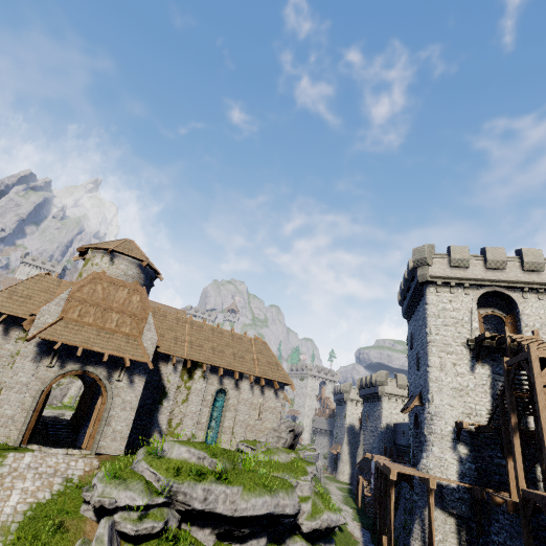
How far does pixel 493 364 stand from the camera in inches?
979

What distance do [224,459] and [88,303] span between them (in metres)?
11.1

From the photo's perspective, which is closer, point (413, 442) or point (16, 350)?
point (16, 350)

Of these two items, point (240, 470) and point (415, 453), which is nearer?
point (240, 470)

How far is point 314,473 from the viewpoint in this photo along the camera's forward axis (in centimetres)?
2217

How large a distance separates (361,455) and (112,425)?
4778cm

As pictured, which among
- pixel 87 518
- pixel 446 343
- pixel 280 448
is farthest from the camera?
pixel 446 343

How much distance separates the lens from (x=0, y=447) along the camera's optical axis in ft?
49.1

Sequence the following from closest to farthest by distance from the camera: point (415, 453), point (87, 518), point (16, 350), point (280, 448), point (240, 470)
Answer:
point (87, 518) < point (240, 470) < point (16, 350) < point (280, 448) < point (415, 453)

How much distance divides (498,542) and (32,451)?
924 inches

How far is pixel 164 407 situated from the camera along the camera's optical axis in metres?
22.2

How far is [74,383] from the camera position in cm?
5201

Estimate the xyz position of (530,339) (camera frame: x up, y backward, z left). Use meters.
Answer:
(-4.31, -22.26, -16.61)

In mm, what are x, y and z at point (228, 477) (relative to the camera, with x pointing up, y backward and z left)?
(-9085, -15040, 2003)

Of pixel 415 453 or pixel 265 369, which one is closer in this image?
pixel 265 369

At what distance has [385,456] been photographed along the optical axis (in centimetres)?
3718

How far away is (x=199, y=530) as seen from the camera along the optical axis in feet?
45.7

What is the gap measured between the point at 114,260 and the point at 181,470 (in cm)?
1471

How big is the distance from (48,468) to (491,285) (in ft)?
99.6

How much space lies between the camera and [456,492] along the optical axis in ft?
70.6

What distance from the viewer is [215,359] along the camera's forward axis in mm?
24924

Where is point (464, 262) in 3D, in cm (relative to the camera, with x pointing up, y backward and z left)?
(86, -2746, -1542)

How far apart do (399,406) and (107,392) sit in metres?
43.8
